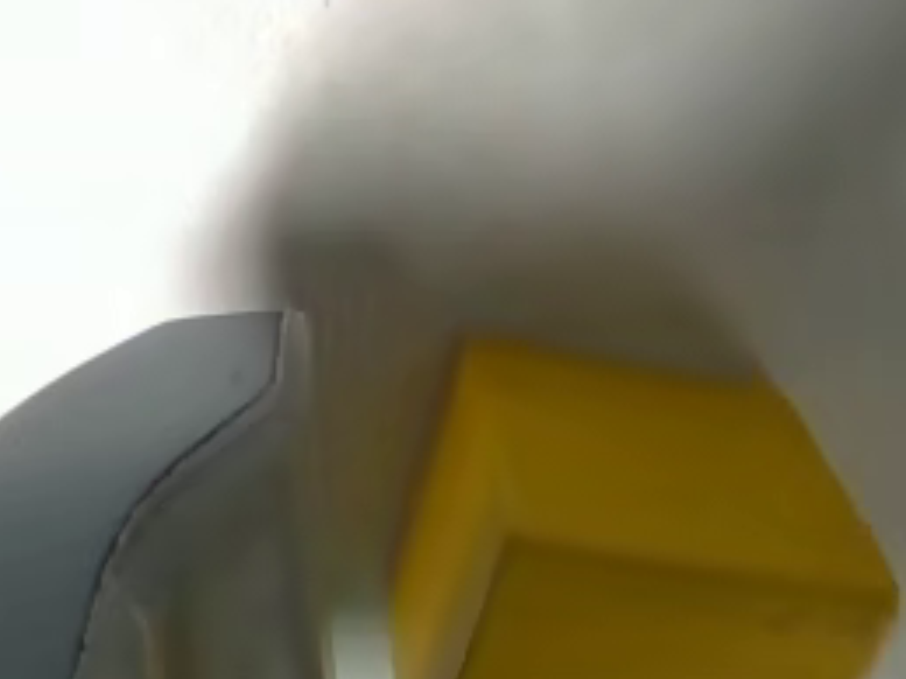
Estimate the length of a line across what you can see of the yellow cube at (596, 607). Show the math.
Physical size ≈ 5.6 cm
Edges: (395, 574), (875, 653)
Apparent size = √((875 − 395)² + (653 − 574)²) = 486 px
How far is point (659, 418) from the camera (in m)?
0.151
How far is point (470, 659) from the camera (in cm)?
13.4
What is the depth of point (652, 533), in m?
0.132
